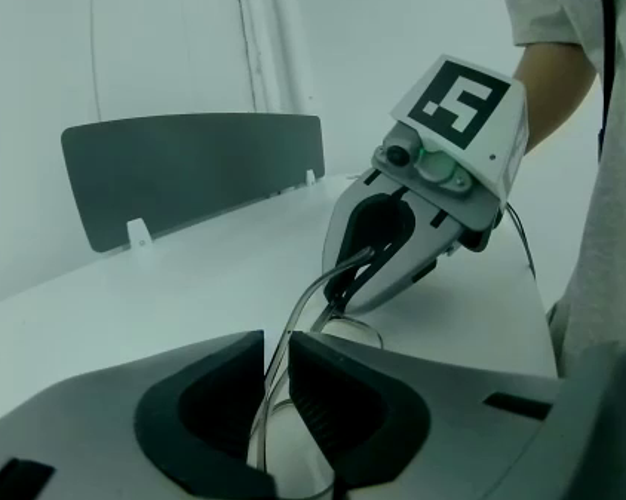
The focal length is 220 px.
Relative to the camera, the spot at x=359, y=49 sits at a depth of 737 mm.
Relative to the spot at x=138, y=353, the spot at x=101, y=261 is further back by 162 mm.
The camera sees the spot at x=459, y=215 at a depth of 141 mm.
The spot at x=459, y=215 lies at a distance from the spot at x=100, y=107 of about 660 mm.
From the look of it, the spot at x=298, y=88 is 760 mm from the camera.
The spot at x=100, y=107 has a depth from the camera of 304 mm.
The camera depth at the spot at x=359, y=114 is 854 mm.
The 3D distance between the spot at x=359, y=49 and the spot at x=298, y=88 comes to 327 mm.
